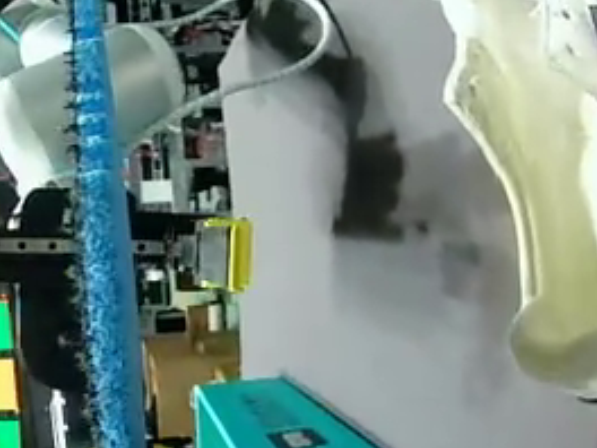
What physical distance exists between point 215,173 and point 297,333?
1.96 meters

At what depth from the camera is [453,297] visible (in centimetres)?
36.2

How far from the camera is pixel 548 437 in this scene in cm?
25.7

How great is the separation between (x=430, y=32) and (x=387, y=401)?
334 mm

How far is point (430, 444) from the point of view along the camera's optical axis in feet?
1.24

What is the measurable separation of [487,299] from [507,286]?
24mm

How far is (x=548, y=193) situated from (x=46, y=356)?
267mm

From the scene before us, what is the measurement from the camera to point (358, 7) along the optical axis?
17.82 inches

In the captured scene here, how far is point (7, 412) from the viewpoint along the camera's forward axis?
506.1 centimetres

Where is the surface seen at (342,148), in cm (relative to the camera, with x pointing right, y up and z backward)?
(5.1, 8.3, -53.0)

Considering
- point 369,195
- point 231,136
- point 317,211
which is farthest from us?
point 231,136

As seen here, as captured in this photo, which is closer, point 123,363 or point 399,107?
point 123,363

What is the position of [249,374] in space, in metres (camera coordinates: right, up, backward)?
(-0.090, -0.298, -0.921)

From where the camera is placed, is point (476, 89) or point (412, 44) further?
point (412, 44)

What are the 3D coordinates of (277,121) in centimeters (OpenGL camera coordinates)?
(-2.8, 15.4, -71.5)

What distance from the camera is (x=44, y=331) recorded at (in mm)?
219

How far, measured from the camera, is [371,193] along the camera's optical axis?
479mm

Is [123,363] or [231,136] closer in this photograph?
[123,363]

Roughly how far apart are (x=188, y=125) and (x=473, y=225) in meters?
2.28

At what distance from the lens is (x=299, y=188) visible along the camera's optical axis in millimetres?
653

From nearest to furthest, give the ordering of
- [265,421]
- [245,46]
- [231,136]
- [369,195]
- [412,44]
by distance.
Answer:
[412,44], [369,195], [265,421], [245,46], [231,136]

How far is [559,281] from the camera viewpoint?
188 millimetres

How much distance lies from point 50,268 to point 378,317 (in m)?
0.34
